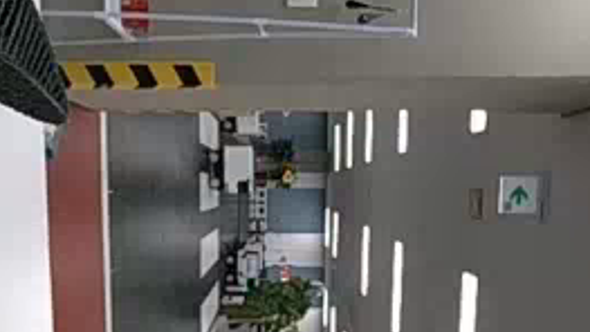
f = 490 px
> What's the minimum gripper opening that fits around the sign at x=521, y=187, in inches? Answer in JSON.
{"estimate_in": 10.1}
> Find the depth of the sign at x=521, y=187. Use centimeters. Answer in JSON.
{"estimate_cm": 290.5}
